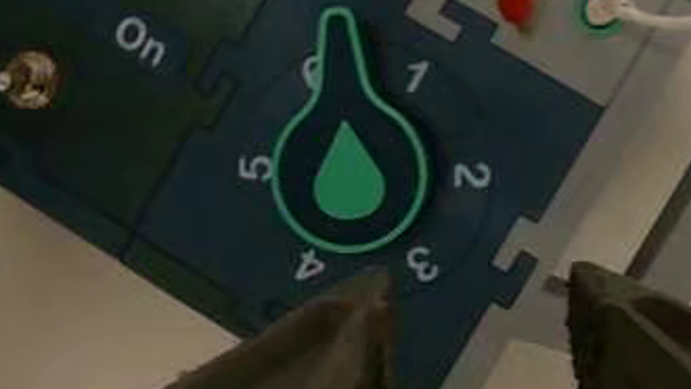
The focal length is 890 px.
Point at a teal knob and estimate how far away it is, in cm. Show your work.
Pixel: (346, 164)
Edge pixels: (273, 172), (392, 107)
Size in the image = sqrt((392 - 273)^2 + (172 - 107)^2) = 136 px
Actual size: about 3.6 cm
Distance from the camera = focal length * actual size / size in the image = 890 * 3.6 / 136 = 23.6 cm
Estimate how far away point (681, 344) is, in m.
0.10
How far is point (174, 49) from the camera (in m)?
0.26
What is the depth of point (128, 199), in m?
0.26
